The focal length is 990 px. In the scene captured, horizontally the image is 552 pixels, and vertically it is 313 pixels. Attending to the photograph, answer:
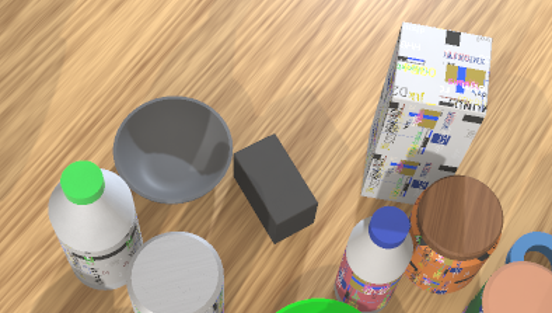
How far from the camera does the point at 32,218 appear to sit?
914 mm

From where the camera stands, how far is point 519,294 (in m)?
0.788

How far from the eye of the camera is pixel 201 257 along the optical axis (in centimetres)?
79.0

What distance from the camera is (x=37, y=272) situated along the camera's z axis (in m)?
0.894

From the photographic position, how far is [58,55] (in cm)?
98.1

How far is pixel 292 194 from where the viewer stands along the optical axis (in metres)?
0.876

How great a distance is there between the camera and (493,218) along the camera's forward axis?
2.679 ft

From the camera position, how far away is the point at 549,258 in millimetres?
913
